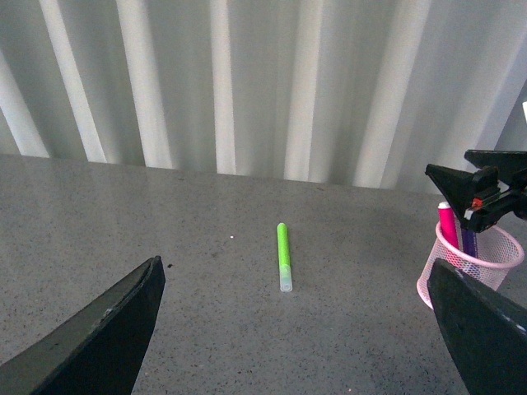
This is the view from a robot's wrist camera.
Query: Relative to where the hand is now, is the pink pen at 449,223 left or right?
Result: right
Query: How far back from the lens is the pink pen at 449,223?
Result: 37.2 centimetres
